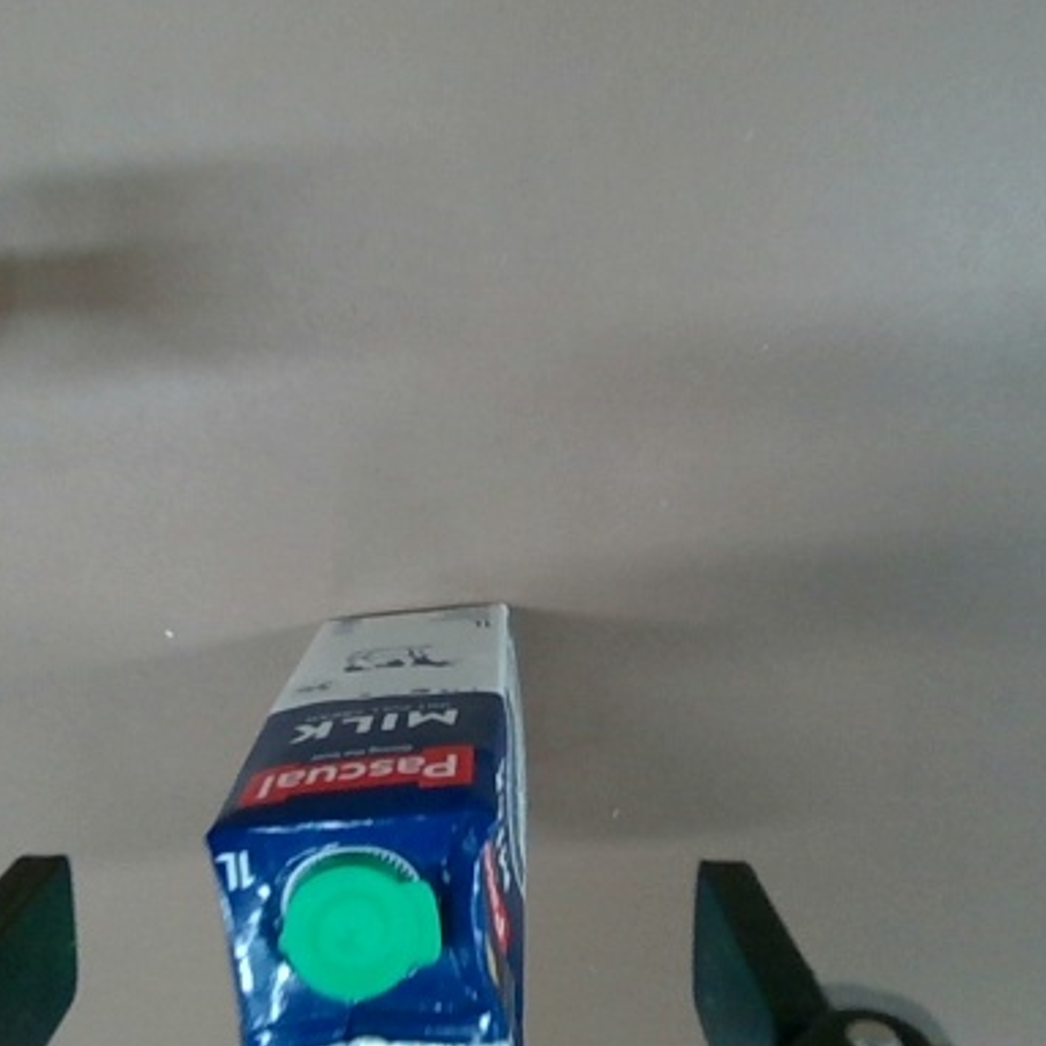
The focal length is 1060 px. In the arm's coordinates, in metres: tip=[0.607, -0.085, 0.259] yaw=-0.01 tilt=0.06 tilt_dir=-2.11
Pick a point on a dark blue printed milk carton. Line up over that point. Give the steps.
Dark blue printed milk carton: pixel (366, 840)
Spot straight below the gripper: (444, 587)
Gap right in the image: about -0.011 m
Gap up in the image: about -0.019 m
Image right, in the arm's axes = (cos(yaw), sin(yaw)) = (cos(-0.01), sin(-0.01)) = (1.000, -0.010)
Image up, in the arm's axes = (-sin(yaw), cos(yaw)) = (0.010, 1.000)
Move = gap right * image right + gap up * image up = -0.011 * (1.000, -0.010) + (-0.019) * (0.010, 1.000) = (-0.011, -0.019) m
New position = tip + move = (0.607, -0.085) + (-0.011, -0.019) = (0.596, -0.104) m
Distance to move = sqrt((-0.011)^2 + (-0.019)^2) = 0.022 m
Already lined up (within 0.02 m)? 0.022 >= 0.02, so no
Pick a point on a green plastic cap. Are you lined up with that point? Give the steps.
Green plastic cap: pixel (360, 913)
Spot straight below the gripper: (444, 587)
Gap right in the image: about -0.012 m
Gap up in the image: about -0.033 m
Image right, in the arm's axes = (cos(yaw), sin(yaw)) = (cos(-0.01), sin(-0.01)) = (1.000, -0.010)
Image up, in the arm's axes = (-sin(yaw), cos(yaw)) = (0.010, 1.000)
Move = gap right * image right + gap up * image up = -0.012 * (1.000, -0.010) + (-0.033) * (0.010, 1.000) = (-0.012, -0.033) m
New position = tip + move = (0.607, -0.085) + (-0.012, -0.033) = (0.595, -0.118) m
Distance to move = sqrt((-0.012)^2 + (-0.033)^2) = 0.035 m
Lined up (within 0.02 m)? 0.035 >= 0.02, so no
